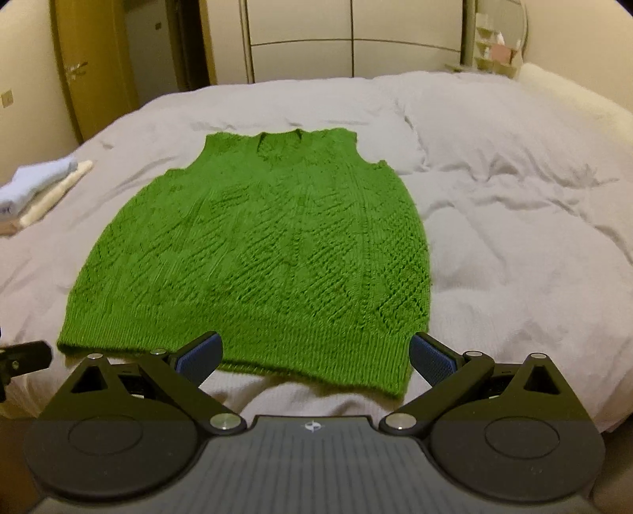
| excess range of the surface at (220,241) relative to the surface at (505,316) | 6.1 cm. |
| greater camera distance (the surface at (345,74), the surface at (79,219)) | The surface at (345,74). |
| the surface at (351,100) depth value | 80.0 cm. |
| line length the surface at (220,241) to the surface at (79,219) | 34.2 cm. |
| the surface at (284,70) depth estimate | 189.0 cm. |
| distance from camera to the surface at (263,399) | 21.4 cm. |
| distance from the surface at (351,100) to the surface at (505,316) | 79.9 cm. |
